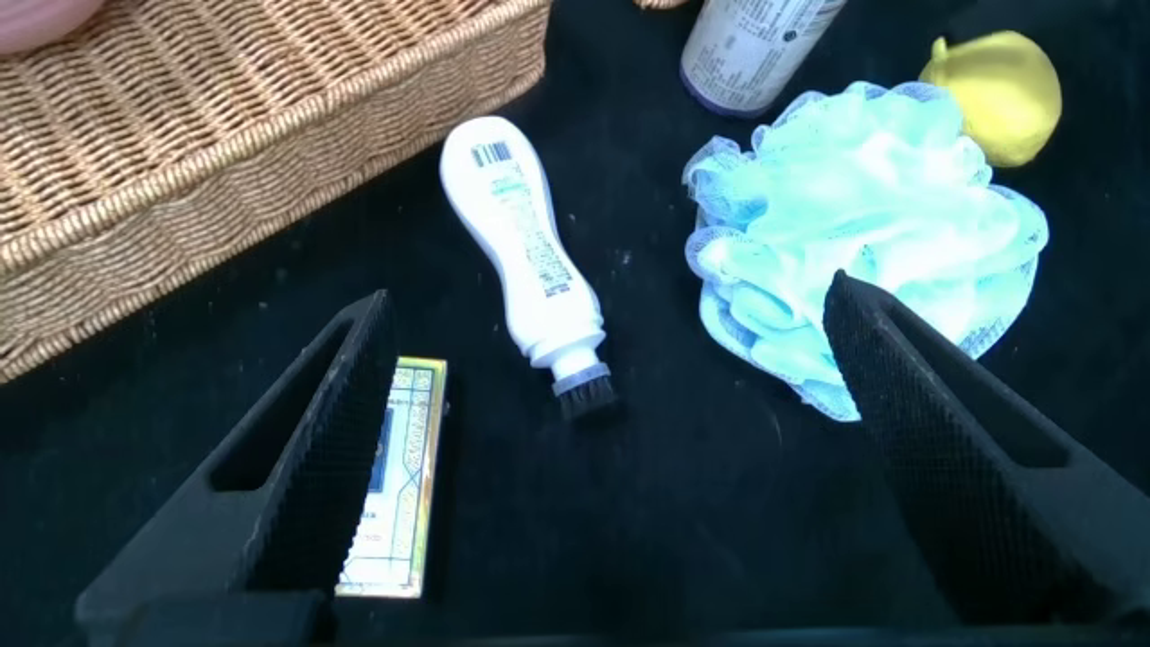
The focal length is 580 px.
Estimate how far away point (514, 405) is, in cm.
27.2
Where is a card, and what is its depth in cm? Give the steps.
Location: (398, 477)
Edges: (379, 597), (408, 358)
Size in pixels = √((408 − 379)² + (597 − 358)²) = 241 px
Physical size ≈ 9.5 cm
Depth = focal length × physical size / size in pixels = 580 × 9.5 / 241 = 22.9 cm
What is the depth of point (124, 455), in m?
0.240
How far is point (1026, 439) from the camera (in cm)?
8.0
